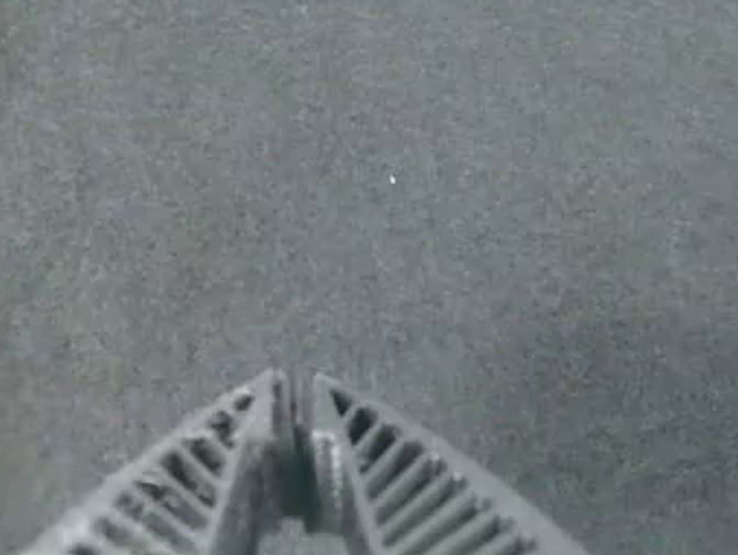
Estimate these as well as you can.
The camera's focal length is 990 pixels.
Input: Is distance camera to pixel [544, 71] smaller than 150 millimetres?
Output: No
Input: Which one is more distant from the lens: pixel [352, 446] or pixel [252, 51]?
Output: Pixel [252, 51]
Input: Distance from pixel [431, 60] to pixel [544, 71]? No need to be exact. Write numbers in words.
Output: Twenty-five millimetres
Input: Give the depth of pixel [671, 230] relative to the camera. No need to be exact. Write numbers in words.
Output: One hundred ninety-nine millimetres
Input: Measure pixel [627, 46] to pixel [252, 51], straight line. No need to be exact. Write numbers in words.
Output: Eighty-three millimetres
